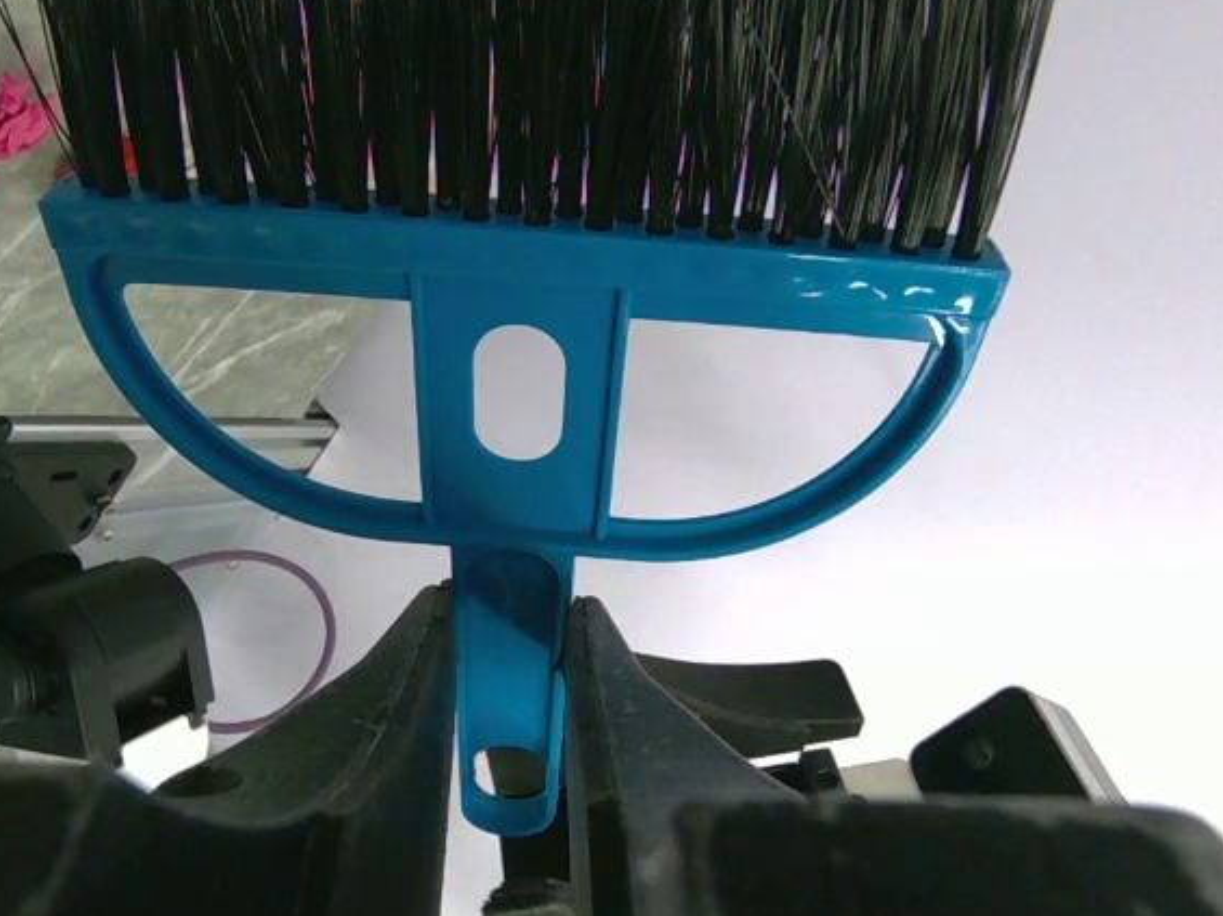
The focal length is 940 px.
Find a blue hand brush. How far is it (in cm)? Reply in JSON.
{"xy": [548, 150], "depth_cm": 9.8}
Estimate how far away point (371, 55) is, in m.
0.093
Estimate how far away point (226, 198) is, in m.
0.101
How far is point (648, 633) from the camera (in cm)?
61.3
